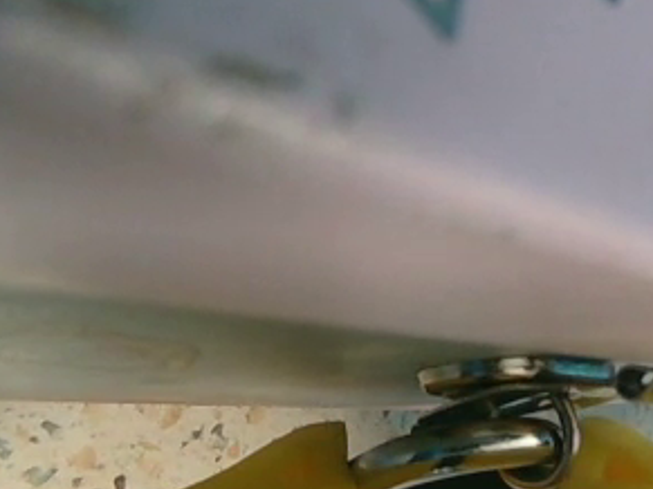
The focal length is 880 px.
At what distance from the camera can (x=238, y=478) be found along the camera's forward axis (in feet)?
0.269

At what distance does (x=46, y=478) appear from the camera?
0.131m

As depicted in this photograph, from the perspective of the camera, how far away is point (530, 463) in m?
0.084

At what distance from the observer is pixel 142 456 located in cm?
14.1

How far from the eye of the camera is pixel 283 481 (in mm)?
81

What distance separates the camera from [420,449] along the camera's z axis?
0.082 metres

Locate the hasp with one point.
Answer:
[627,377]

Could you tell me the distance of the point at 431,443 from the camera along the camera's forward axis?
0.083m

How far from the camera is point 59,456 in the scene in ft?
0.433
